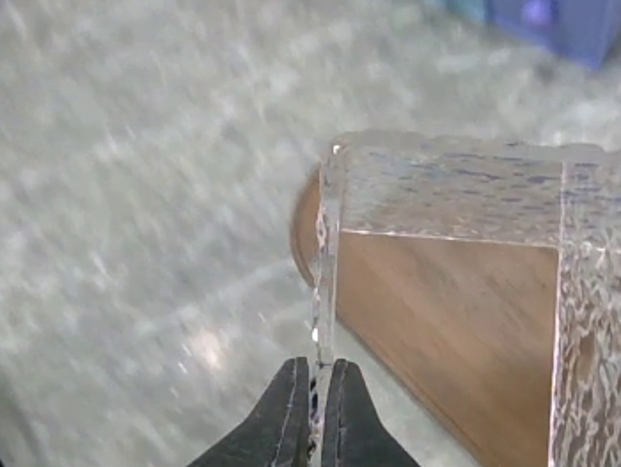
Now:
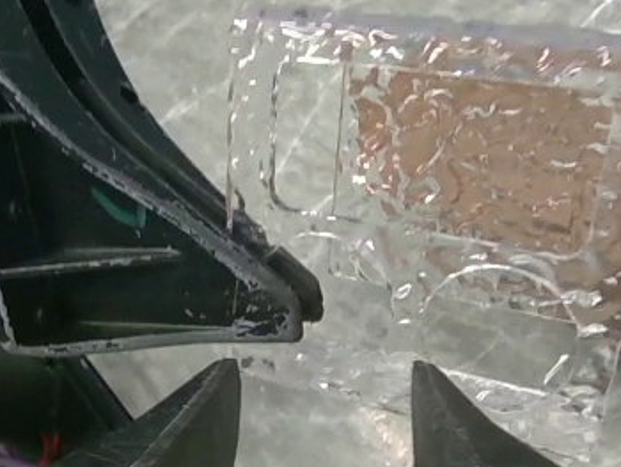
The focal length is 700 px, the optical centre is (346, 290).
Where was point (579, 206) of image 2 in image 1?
moved
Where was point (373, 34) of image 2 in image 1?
moved
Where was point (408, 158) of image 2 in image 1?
moved
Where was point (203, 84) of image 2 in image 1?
[139, 127]
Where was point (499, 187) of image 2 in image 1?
moved
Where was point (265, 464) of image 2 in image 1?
out of view
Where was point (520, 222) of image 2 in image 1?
moved
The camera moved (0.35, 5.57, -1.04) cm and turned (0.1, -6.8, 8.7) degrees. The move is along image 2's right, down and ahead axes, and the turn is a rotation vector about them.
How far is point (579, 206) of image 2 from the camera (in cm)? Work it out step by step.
Match in image 1: it moved, so can't triangulate
Estimated depth ≈ 15.1 cm
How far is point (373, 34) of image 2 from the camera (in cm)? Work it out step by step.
Match in image 1: it moved, so can't triangulate
Estimated depth ≈ 15.5 cm
